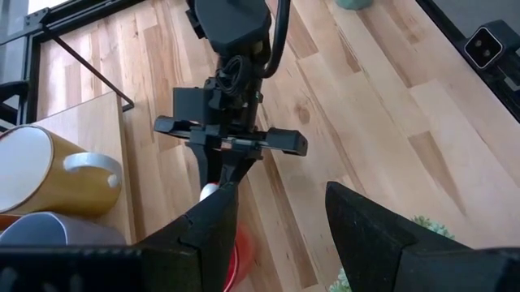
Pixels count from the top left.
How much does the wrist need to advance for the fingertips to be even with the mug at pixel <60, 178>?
140 mm
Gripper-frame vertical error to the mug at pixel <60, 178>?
64 mm down
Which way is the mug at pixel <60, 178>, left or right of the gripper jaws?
Left
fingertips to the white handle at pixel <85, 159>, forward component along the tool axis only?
148 mm
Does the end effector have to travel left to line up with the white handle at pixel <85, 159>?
Yes
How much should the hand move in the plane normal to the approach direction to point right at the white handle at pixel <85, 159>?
189 mm to the left and 46 mm down
